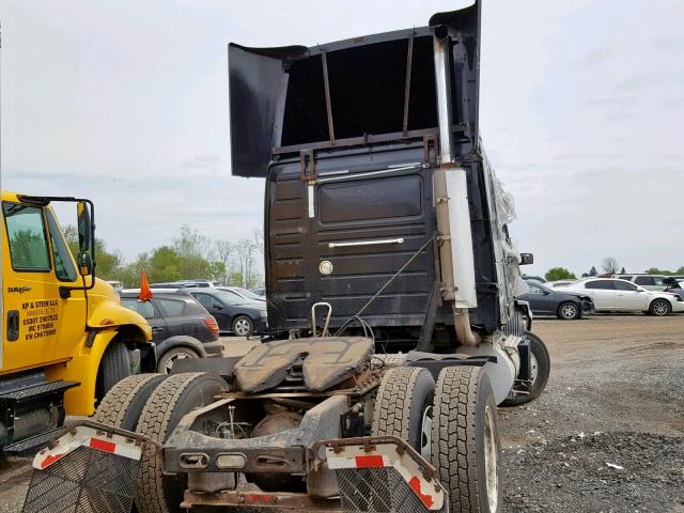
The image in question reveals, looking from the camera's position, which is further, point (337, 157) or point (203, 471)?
point (337, 157)

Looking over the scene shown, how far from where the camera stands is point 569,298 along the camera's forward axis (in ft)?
77.5

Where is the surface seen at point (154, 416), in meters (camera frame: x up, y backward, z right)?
(-0.89, -3.65, -1.05)

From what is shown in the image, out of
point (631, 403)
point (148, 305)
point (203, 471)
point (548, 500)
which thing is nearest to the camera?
point (203, 471)

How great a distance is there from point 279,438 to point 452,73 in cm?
392

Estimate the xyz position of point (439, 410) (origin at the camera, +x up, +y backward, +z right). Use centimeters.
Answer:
(-83, -353, 53)

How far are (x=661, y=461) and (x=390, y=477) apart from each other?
3.42 m

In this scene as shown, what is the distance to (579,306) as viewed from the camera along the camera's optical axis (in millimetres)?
23469

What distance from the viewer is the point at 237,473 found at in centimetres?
350

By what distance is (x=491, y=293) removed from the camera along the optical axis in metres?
5.95

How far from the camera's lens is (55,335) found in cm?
593

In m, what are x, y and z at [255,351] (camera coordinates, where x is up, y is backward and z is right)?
(-0.64, -4.41, -0.58)

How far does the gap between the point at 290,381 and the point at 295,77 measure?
3.59m

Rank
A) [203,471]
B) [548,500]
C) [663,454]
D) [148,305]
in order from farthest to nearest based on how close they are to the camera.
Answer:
1. [148,305]
2. [663,454]
3. [548,500]
4. [203,471]

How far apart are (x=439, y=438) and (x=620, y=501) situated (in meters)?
1.83

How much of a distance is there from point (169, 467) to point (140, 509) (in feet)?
1.75

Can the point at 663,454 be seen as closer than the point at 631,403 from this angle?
Yes

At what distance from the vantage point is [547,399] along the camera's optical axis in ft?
27.5

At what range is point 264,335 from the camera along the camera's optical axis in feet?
21.4

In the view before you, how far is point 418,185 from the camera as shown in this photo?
5816 mm

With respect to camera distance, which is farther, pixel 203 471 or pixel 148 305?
pixel 148 305

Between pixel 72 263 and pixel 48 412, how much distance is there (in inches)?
56.1

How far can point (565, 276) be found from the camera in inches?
2721
